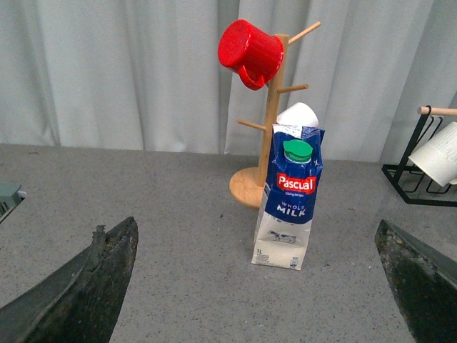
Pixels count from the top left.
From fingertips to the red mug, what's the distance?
The separation between the fingertips and the red mug measures 32.9 centimeters.
